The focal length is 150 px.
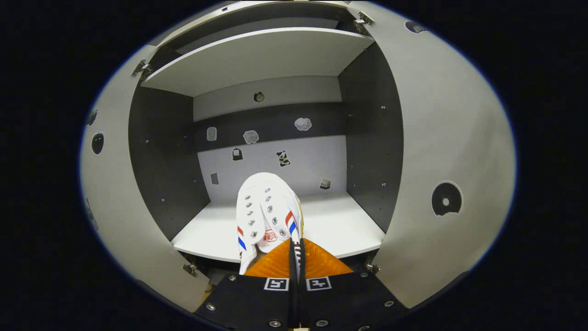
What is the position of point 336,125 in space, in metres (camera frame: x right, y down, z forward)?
(0.133, -0.157, 0.428)

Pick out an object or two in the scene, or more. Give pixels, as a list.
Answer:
- white shoe (265, 210)

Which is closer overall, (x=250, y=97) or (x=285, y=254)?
(x=285, y=254)

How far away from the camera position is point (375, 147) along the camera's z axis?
27.0cm

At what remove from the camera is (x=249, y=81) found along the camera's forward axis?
0.366 metres

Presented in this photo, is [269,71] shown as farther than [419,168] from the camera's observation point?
Yes

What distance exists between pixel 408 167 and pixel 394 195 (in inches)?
3.22

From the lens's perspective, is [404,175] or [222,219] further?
[222,219]

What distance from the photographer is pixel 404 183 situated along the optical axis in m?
0.167

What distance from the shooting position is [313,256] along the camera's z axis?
0.096 metres

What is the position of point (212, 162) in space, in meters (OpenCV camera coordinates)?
(-0.280, -0.026, 0.440)

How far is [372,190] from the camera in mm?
300

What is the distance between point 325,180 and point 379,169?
22.9 cm

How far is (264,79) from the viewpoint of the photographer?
37.3 cm

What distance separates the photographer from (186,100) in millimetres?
340

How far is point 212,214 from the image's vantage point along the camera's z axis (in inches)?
15.31

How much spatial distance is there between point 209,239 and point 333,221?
312mm

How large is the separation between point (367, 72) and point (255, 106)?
1.099 feet
